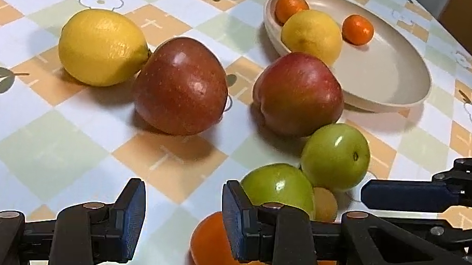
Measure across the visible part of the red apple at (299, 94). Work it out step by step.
Real size: about 6.1 cm
Edge pixels: (258, 114), (334, 77)
Size in the image = sqrt((334 - 258)^2 + (114 - 77)^2) = 85 px
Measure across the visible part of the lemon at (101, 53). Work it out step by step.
Real size: about 5.3 cm
Edge pixels: (90, 85), (115, 13)
Size in the image = sqrt((115 - 90)^2 + (85 - 13)^2) = 76 px
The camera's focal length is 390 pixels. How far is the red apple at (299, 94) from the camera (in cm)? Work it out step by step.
Distance = focal length * real size / size in the image = 390 * 6.1 / 85 = 28.0 cm
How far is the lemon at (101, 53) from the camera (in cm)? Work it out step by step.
Distance = focal length * real size / size in the image = 390 * 5.3 / 76 = 27.2 cm
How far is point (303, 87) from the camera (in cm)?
25.6
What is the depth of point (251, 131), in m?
0.286
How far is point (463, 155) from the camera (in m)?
0.317
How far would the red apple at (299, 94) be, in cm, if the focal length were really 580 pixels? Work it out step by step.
Distance = focal length * real size / size in the image = 580 * 6.1 / 85 = 41.6 cm
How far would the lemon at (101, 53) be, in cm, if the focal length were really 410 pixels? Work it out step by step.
Distance = focal length * real size / size in the image = 410 * 5.3 / 76 = 28.6 cm
